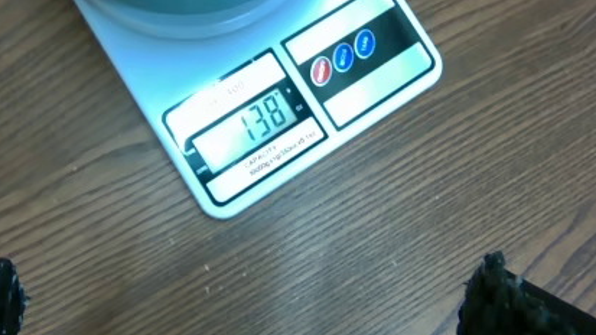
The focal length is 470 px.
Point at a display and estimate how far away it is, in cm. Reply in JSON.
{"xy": [264, 119], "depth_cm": 24.0}
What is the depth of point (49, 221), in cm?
24.2
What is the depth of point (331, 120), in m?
0.243
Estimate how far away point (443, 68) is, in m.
0.268
